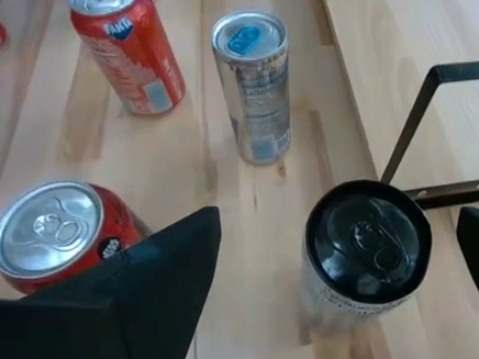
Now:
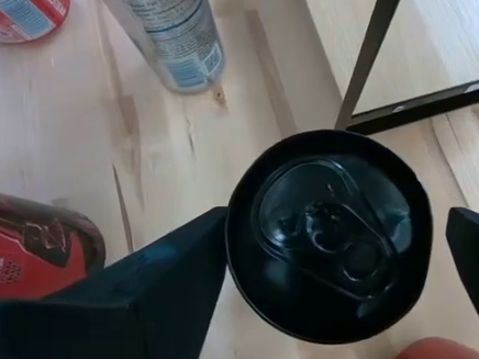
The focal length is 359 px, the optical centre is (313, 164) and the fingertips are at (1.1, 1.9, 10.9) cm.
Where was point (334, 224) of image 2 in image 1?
[371, 234]
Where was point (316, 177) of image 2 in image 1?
[363, 207]
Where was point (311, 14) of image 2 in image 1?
[360, 118]
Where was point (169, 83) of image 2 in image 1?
[247, 155]
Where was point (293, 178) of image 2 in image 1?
[349, 205]
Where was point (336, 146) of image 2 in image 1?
[377, 193]
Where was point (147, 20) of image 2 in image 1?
[251, 109]
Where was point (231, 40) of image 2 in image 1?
[296, 129]
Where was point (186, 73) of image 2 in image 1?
[262, 148]
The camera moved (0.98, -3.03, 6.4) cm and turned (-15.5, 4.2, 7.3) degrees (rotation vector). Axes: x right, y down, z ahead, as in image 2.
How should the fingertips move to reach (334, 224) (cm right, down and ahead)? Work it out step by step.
Same point in image 1: (371, 234)
Lens distortion: small
Without the rotation = (371, 234) rotated by (15.5, -4.2, -7.3) degrees = (346, 130)
Disparity in y = 130 - 224 = -94 px
Pixels from centre = 130 - 164 = -34 px
Depth = (focal length · move down - pixels from centre · move ahead) / disparity = (359 · (-3.03) - (-34) · 6.4) / (-94) = (-1087.77 - (-217.6)) / (-94) = -870.17 / (-94) = 9.3 cm
Right of the camera = (x - centre x) · depth / focal length = (334 - 313) · 9.3 / 359 = 0.5 cm
Down from the camera = (y - centre y) · depth / focal length = (224 - 164) · 9.3 / 359 = 1.6 cm
Offset = (right, down, depth) - fingertips = (0.5, 1.6, 9.3) - (1.1, 1.9, 10.9) = (-0.6, -0.3, -1.6) cm
Between the fingers? yes
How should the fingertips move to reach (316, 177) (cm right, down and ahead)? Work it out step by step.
Same point in image 1: (363, 207)
Lens distortion: small
Without the rotation = (363, 207) rotated by (15.5, -4.2, -7.3) degrees = (335, 104)
Disparity in y = 104 - 177 = -73 px
Pixels from centre = 104 - 164 = -60 px
Depth = (focal length · move down - pixels from centre · move ahead) / disparity = (359 · (-3.03) - (-60) · 6.4) / (-73) = (-1087.77 - (-384)) / (-73) = -703.77 / (-73) = 9.6 cm
Right of the camera = (x - centre x) · depth / focal length = (316 - 313) · 9.6 / 359 = 0.1 cm
Down from the camera = (y - centre y) · depth / focal length = (177 - 164) · 9.6 / 359 = 0.3 cm
Offset = (right, down, depth) - fingertips = (0.1, 0.3, 9.6) - (1.1, 1.9, 10.9) = (-1.0, -1.6, -1.3) cm
Between the fingers? no
